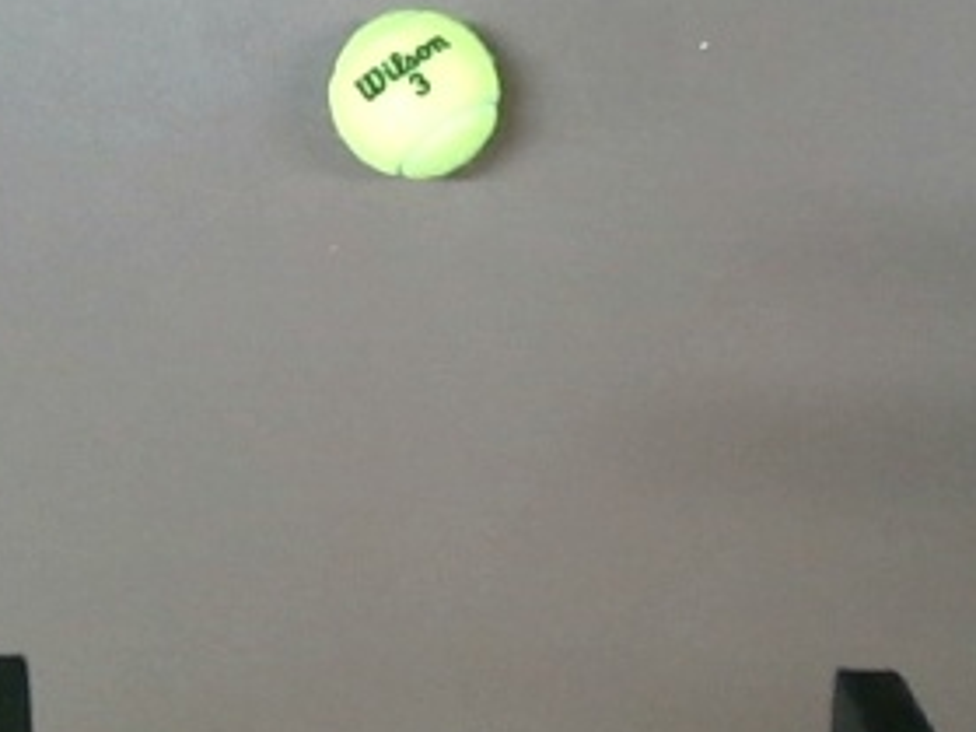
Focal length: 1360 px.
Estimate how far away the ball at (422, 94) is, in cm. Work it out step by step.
Actual span ≈ 6.6 cm
Edge pixels: (330, 94), (498, 94)
Span in the image = 498 - 330 = 168 px
Distance from the camera = focal length · actual span / span in the image = 1360 · 6.6 / 168 = 53.4 cm
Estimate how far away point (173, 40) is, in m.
0.592
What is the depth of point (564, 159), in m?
0.588
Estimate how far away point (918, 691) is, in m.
0.601
